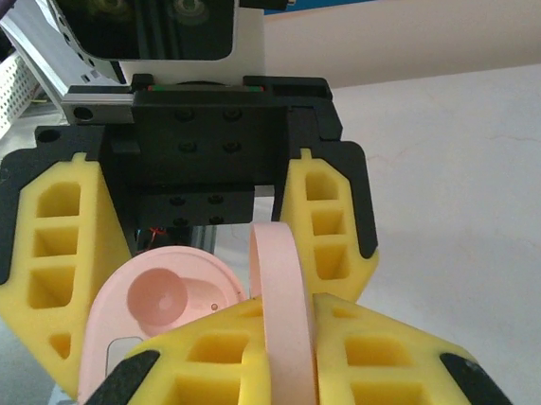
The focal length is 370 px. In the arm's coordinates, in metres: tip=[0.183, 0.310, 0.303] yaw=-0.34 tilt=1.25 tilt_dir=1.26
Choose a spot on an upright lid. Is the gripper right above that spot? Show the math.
Upright lid: at (280, 282)
Going straight down, the gripper lands at: (298, 310)
Gap right in the picture: about -0.001 m
Gap up in the picture: about -0.007 m (measured in the arm's xy plane; from this camera angle, the point appears above the landing spot)
Picture right, in the arm's axes = (cos(yaw), sin(yaw)) = (cos(-0.34), sin(-0.34)) = (0.943, -0.333)
Picture up, in the arm's axes = (-sin(yaw), cos(yaw)) = (0.333, 0.943)
Move = gap right * picture right + gap up * picture up = -0.001 * (0.943, -0.333) + (-0.007) * (0.333, 0.943) = (-0.003, -0.006) m
Goal = tip + move = (0.183, 0.310) + (-0.003, -0.006) = (0.180, 0.304) m
Length of the move = sqrt((-0.003)^2 + (-0.006)^2) = 0.007 m
Lined up (within 0.02 m)? 0.007 < 0.02, so yes
